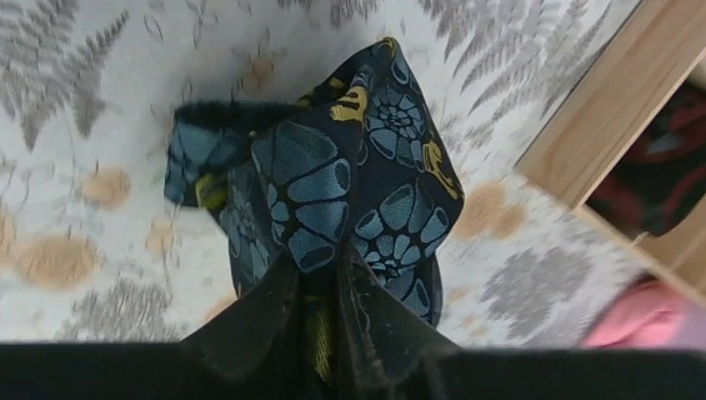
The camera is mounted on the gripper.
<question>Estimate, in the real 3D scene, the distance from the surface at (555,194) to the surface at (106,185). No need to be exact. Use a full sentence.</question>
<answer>From the surface at (555,194) to the surface at (106,185) it is 0.26 meters.</answer>
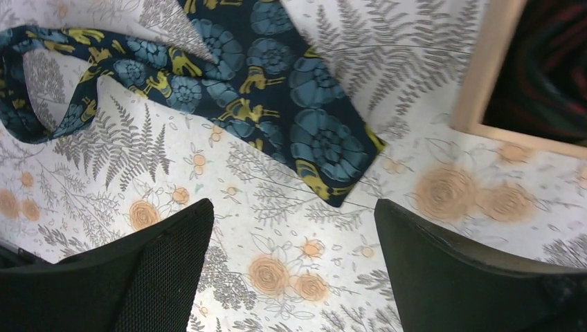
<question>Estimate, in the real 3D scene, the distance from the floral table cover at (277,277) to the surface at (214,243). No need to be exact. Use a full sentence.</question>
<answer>From the floral table cover at (277,277) to the surface at (214,243) it is 0.07 meters.</answer>
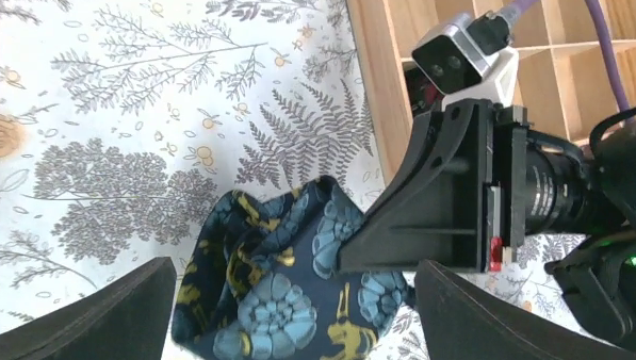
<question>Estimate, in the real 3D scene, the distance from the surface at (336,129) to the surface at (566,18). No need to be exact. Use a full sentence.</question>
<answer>From the surface at (336,129) to the surface at (566,18) it is 0.35 meters.</answer>
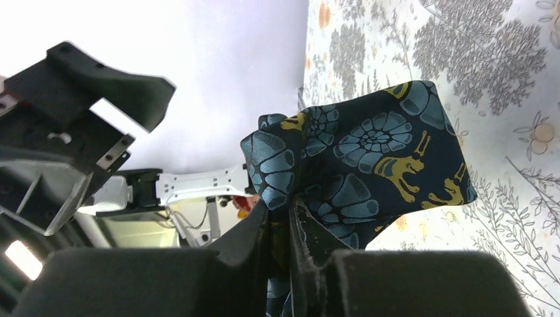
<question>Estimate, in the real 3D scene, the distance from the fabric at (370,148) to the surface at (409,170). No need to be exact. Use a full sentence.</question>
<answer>From the fabric at (370,148) to the surface at (409,170) it is 0.02 meters.</answer>
